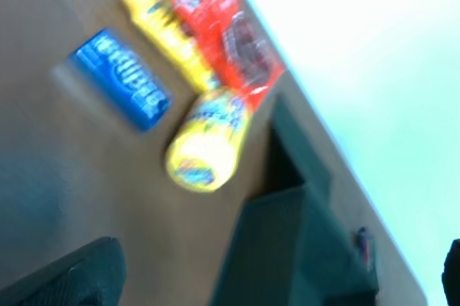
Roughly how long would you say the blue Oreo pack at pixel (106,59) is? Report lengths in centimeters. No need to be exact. 7
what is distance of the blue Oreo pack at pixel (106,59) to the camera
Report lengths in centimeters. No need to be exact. 25
